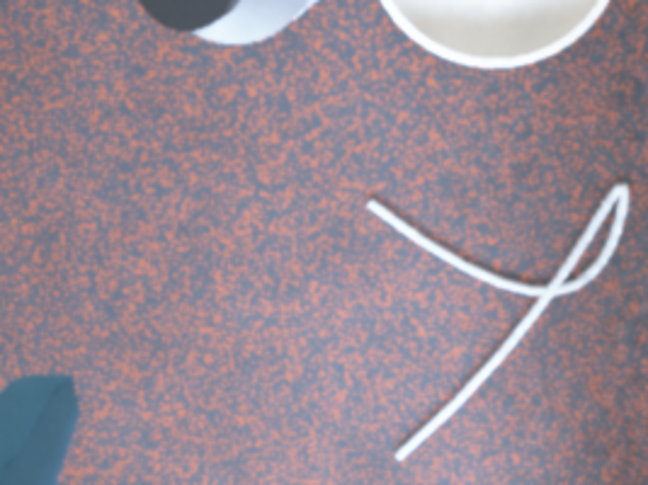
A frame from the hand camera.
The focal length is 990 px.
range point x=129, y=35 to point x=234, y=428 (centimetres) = 20.2
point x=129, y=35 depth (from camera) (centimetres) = 43.8
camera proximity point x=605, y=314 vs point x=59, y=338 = point x=605, y=314
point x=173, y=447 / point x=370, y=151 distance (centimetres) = 19.4
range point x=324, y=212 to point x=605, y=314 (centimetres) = 13.6
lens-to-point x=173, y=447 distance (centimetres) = 52.8
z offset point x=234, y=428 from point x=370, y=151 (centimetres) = 7.9
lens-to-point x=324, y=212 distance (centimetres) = 45.4
